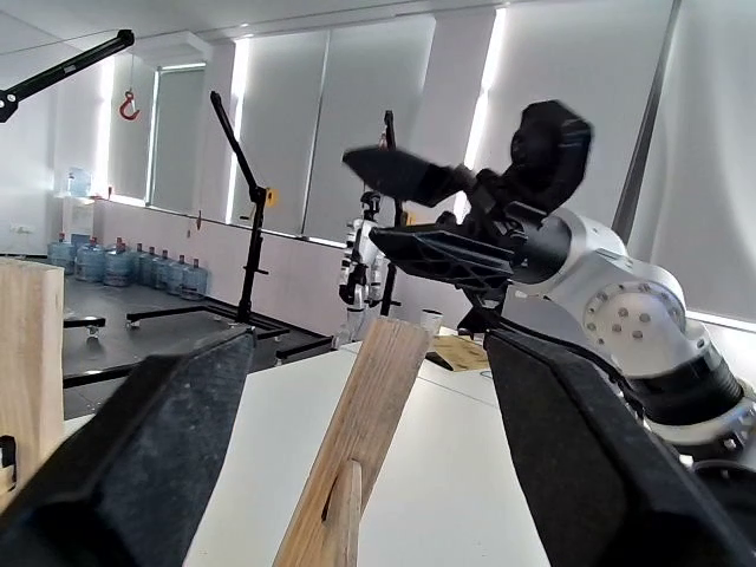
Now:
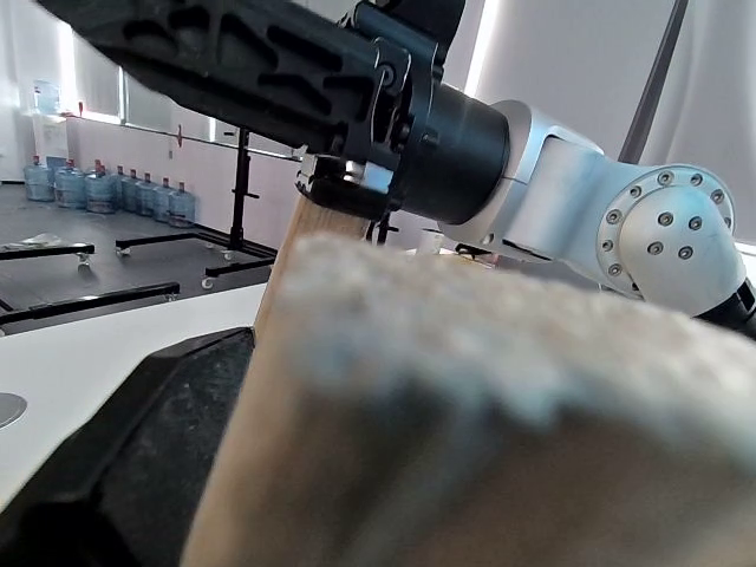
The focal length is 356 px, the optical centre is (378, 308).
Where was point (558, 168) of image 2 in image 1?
hidden
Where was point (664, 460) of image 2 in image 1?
out of view
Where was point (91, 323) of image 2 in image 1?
hidden
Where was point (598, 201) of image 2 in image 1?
hidden
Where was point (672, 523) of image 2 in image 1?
out of view
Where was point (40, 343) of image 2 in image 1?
hidden
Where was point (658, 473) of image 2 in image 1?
out of view
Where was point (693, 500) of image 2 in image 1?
out of view
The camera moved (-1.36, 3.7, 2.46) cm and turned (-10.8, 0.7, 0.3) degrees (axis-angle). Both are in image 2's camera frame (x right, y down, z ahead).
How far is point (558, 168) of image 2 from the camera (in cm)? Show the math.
In image 1: hidden, so can't triangulate
Depth by eye ≈ 14.6 cm
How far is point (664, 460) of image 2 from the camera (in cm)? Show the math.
In image 1: out of view, so can't triangulate
Depth by eye ≈ 6.5 cm
